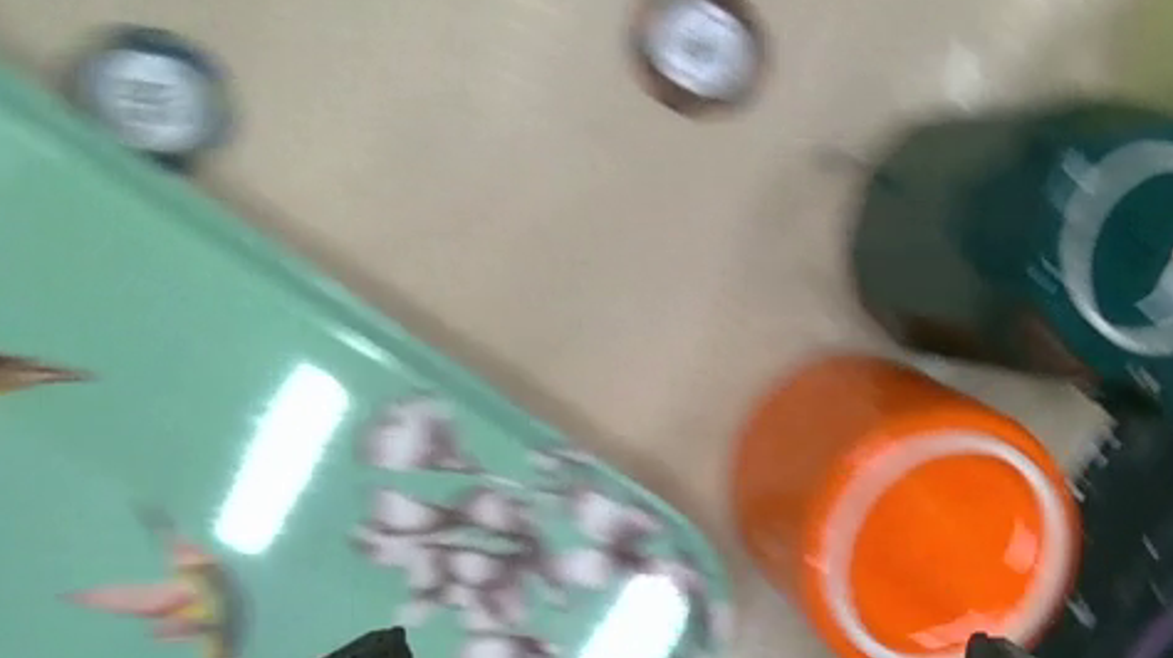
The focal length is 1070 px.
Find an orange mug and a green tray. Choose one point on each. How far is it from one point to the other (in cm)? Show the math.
Orange mug: at (906, 510), depth: about 28.6 cm
Green tray: at (82, 468), depth: about 31.1 cm
Gap across the image: about 23.9 cm
Depth gap = 31.1 - 28.6 = 2.5 cm
Straight-line distance = sqrt(gap across the image^2 + depth gap^2) = sqrt(23.9^2 + 2.5^2) = 24.0 cm
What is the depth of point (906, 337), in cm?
34.3
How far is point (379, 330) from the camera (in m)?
0.32
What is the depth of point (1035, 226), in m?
0.26
